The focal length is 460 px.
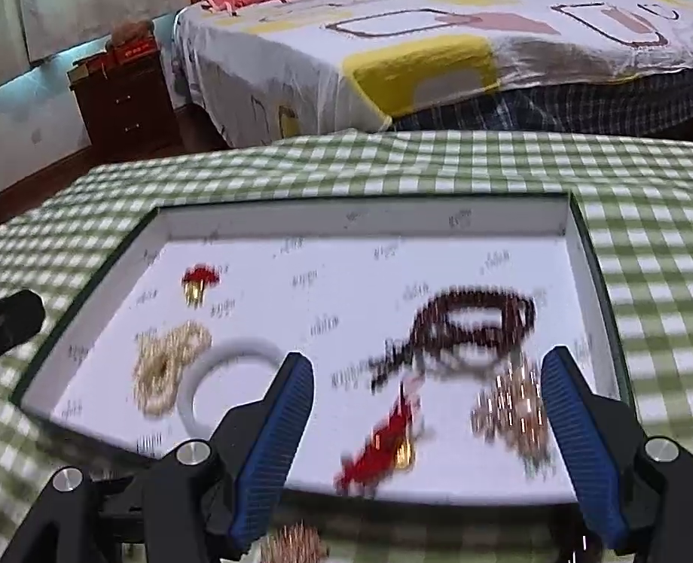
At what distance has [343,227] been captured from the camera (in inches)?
13.25

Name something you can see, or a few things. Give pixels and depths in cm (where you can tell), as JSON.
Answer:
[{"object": "shallow white tray", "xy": [362, 219], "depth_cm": 32.9}, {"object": "dark bead string", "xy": [476, 325]}]

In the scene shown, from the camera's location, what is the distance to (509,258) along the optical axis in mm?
288

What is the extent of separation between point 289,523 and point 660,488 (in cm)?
16.5

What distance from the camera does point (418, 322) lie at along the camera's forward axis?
26.0cm

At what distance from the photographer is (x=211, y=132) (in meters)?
2.10

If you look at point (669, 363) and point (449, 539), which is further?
point (669, 363)

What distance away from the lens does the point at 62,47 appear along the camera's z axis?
70.15 inches

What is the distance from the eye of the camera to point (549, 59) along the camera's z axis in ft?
1.96

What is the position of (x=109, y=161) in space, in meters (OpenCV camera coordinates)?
(-1.184, -0.552, 2.001)

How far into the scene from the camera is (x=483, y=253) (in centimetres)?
29.8

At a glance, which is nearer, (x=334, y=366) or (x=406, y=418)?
(x=406, y=418)

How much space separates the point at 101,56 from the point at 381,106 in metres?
1.90

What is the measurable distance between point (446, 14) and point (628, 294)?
2.295 feet

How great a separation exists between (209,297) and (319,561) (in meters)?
0.20

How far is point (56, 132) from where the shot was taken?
209.5 centimetres

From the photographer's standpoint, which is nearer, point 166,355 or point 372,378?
point 372,378

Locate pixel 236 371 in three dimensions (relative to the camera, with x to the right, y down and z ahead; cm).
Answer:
(-6.5, 5.2, 26.0)
